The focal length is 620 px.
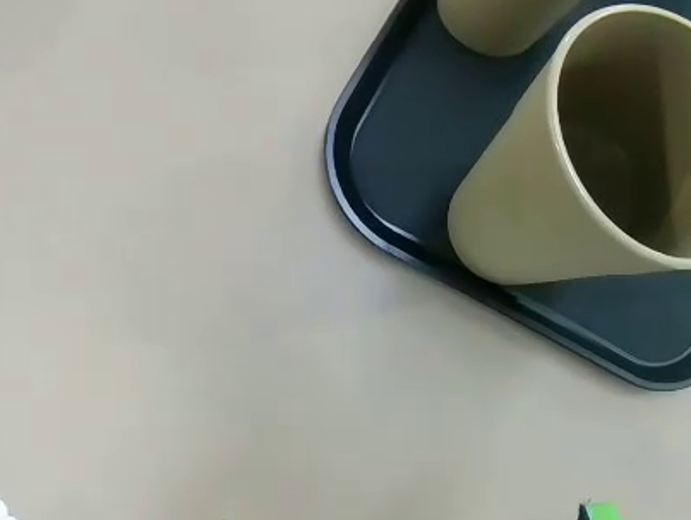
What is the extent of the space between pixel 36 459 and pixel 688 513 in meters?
0.373

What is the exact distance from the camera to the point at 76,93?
314 millimetres

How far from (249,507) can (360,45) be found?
0.251m

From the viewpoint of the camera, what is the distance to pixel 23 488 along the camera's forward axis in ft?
0.923

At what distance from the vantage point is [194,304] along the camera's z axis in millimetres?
304

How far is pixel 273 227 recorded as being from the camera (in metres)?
0.314

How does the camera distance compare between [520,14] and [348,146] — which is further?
[348,146]

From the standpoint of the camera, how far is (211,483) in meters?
0.293

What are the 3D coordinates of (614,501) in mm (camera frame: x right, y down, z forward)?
(151, 136, 310)

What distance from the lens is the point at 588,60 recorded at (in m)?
0.209

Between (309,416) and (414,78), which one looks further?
(414,78)

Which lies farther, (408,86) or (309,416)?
(408,86)

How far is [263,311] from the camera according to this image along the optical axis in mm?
307

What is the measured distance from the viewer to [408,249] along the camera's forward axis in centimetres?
31.1

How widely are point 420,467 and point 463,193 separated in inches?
5.49

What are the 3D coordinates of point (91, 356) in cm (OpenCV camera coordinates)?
(-12.9, 4.6, 29.6)

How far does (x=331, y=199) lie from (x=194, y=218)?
0.071 m

